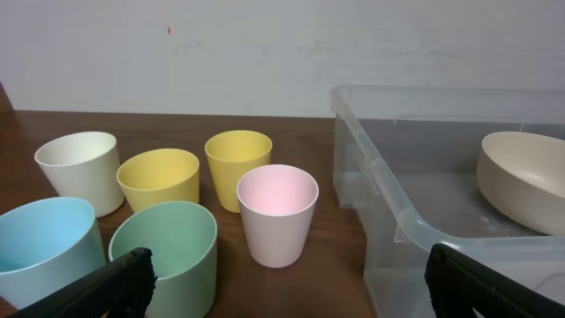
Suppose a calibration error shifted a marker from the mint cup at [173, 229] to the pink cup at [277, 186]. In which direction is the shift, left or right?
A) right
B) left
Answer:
A)
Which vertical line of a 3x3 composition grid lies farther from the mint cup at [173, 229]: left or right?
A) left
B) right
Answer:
B)
